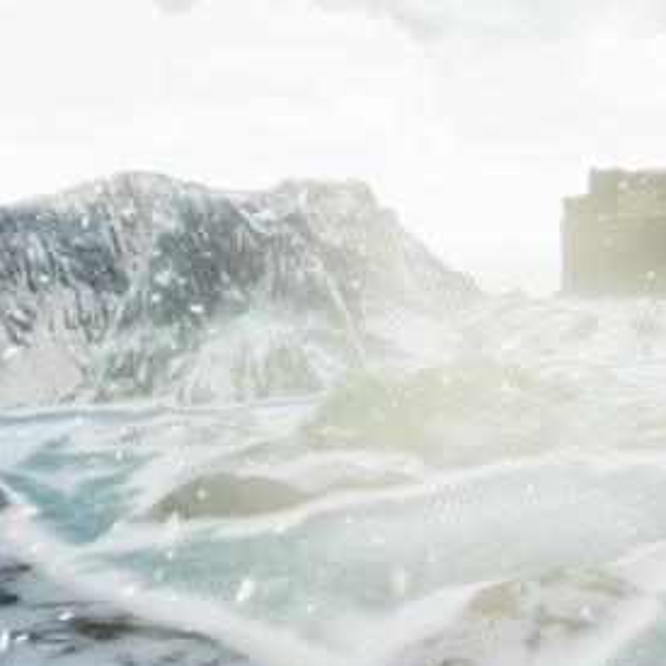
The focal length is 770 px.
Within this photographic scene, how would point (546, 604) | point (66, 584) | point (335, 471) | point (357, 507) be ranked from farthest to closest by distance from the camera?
point (335, 471)
point (357, 507)
point (66, 584)
point (546, 604)

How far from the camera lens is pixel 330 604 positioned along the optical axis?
25.8 feet

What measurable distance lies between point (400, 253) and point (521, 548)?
1954 centimetres

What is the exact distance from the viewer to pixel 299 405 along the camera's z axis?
1738cm

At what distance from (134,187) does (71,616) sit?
2184cm

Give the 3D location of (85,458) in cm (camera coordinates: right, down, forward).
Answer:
(-391, 203, 1437)

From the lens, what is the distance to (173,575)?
914 cm

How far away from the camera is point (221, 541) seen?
390 inches

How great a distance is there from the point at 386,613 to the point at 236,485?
3.48 m

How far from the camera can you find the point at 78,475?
13902 millimetres

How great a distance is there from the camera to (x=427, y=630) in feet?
22.3

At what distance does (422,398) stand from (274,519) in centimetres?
400

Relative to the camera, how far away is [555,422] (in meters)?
12.5

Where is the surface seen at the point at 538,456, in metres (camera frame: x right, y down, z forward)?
(3.08, 1.83, 11.27)

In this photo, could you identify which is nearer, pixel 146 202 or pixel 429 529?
pixel 429 529

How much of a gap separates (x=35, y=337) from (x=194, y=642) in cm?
1642

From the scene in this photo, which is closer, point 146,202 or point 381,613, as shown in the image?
point 381,613

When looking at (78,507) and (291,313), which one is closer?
(78,507)

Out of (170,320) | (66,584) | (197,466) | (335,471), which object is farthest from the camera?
(170,320)

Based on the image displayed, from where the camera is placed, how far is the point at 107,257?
2508 cm

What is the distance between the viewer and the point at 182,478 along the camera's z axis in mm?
11980

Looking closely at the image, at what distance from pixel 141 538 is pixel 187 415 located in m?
7.39

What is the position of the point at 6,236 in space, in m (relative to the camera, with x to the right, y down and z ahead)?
(-8.64, -2.78, 23.63)
